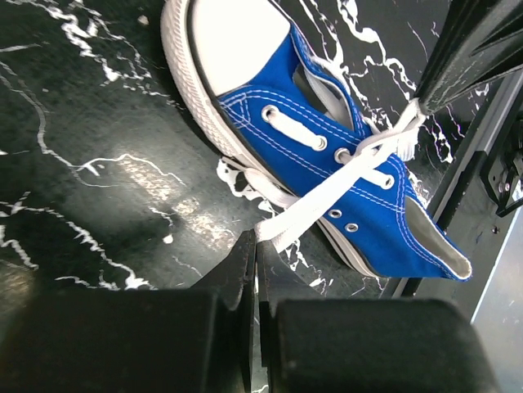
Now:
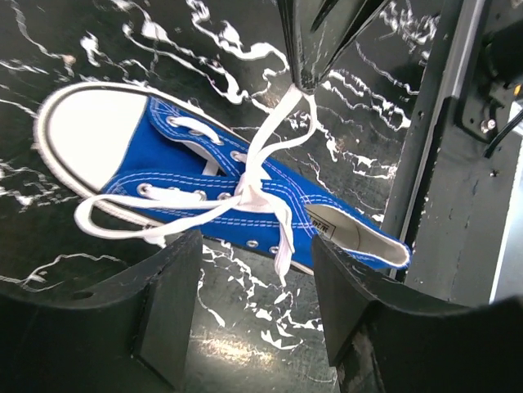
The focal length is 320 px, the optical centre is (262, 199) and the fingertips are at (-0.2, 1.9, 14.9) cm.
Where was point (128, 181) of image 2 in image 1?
[258, 96]
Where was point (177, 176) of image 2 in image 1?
[308, 112]
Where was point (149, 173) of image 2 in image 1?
[282, 96]
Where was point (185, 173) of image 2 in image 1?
[317, 113]
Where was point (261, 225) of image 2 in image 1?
[361, 195]
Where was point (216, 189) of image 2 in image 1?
[340, 141]
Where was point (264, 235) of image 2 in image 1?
[358, 207]
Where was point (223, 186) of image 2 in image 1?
[348, 141]
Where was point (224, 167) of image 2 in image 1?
[355, 122]
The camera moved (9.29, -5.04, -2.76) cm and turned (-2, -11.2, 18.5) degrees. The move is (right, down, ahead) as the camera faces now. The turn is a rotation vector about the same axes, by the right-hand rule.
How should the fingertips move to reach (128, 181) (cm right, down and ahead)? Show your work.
Same point in image 1: (258, 96)
Lens distortion: small
With the camera's turn undone = (258, 96) rotated by (2, 11.2, -18.5) degrees = (285, 80)
Disparity in x = 285 − 128 = 157 px
Pixels from centre = 285 − 262 = 23 px
Depth = (focal length × move right − pixels from centre × move ahead) ÷ disparity = (320 × 9.29 − 23 × (-2.76)) ÷ 157 = (2972.8 − (-63.48)) ÷ 157 = 3036.28 ÷ 157 = 19.3 cm
Right of the camera = (x − centre x) × depth ÷ focal length = (128 − 262) × 19.3 ÷ 320 = -8.1 cm
Down from the camera = (y − centre y) × depth ÷ focal length = (181 − 199) × 19.3 ÷ 320 = -1.1 cm
From the fingertips = (right, down, depth) − fingertips = (-8.1, -1.1, 19.3) − (-0.2, 1.9, 14.9) = (-7.9, -3.0, 4.4) cm
Is that point where the fingertips would close? no
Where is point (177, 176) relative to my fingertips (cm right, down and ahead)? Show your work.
Same point in image 1: (308, 112)
Lens distortion: small
With the camera's turn undone = (308, 112) rotated by (2, 11.2, -18.5) degrees = (340, 75)
Disparity in x = 340 − 177 = 163 px
Pixels from centre = 340 − 262 = 78 px
Depth = (focal length × move right − pixels from centre × move ahead) ÷ disparity = (320 × 9.29 − 78 × (-2.76)) ÷ 163 = (2972.8 − (-215.28)) ÷ 163 = 3188.08 ÷ 163 = 19.6 cm
Right of the camera = (x − centre x) × depth ÷ focal length = (177 − 262) × 19.6 ÷ 320 = -5.2 cm
Down from the camera = (y − centre y) × depth ÷ focal length = (176 − 199) × 19.6 ÷ 320 = -1.4 cm
From the fingertips = (right, down, depth) − fingertips = (-5.2, -1.4, 19.6) − (-0.2, 1.9, 14.9) = (-5.0, -3.3, 4.7) cm
Is that point where the fingertips would close? no
